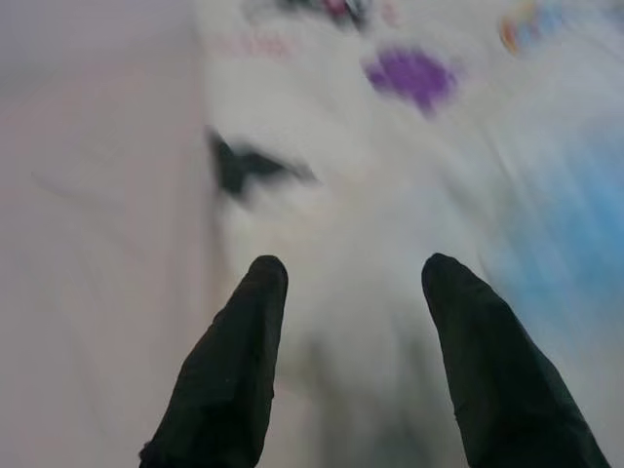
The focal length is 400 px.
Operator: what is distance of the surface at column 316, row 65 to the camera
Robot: The surface at column 316, row 65 sits about 0.475 m away.
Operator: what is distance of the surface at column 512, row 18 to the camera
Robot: The surface at column 512, row 18 sits about 0.470 m away.
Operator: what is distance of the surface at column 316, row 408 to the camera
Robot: The surface at column 316, row 408 sits about 0.265 m away.
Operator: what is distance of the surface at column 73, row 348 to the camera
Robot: The surface at column 73, row 348 sits about 0.356 m away.
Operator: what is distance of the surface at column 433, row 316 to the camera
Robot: The surface at column 433, row 316 sits about 0.093 m away.
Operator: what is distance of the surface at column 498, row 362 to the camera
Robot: The surface at column 498, row 362 sits about 0.068 m away.
